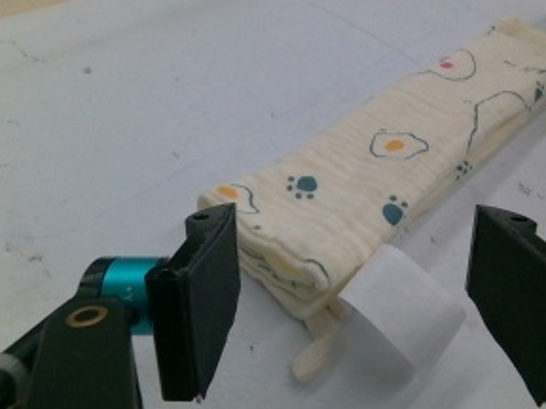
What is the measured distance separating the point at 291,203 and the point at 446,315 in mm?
81

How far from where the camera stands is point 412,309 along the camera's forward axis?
0.481 feet

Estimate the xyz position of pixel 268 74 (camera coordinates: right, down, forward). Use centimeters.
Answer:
(-0.3, -9.0, 28.9)

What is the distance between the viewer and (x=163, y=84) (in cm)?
27.8

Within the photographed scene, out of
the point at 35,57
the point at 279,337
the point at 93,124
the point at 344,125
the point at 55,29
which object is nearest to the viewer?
the point at 279,337

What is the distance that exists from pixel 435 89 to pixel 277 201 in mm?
131

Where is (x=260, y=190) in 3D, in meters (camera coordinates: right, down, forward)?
(-0.005, -0.007, 0.193)

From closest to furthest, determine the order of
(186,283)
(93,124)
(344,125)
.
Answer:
1. (186,283)
2. (344,125)
3. (93,124)

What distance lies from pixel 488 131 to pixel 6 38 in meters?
0.323

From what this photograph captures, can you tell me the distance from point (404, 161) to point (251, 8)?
0.222 meters

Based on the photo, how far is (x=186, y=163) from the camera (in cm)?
23.3

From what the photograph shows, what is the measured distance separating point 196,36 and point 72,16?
95mm

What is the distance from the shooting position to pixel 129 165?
231 millimetres

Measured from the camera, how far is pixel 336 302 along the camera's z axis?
0.170 meters

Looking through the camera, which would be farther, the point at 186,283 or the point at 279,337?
the point at 279,337

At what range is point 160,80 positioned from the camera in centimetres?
28.1

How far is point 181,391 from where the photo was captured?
74mm

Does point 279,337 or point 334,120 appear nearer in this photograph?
point 279,337

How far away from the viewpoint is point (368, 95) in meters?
0.279

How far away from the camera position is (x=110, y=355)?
0.195 feet

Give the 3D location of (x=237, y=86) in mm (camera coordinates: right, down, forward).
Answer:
(-23, -79, 279)

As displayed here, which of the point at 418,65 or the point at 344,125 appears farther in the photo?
the point at 418,65

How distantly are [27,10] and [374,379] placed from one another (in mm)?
355
